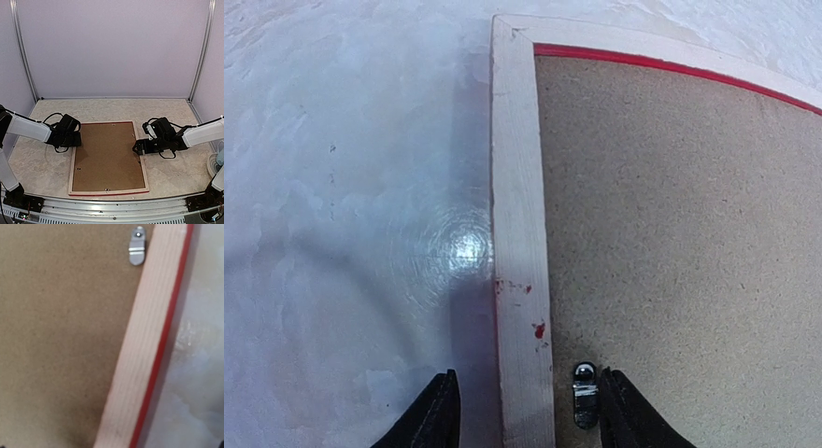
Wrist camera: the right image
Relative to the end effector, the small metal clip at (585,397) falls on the right.
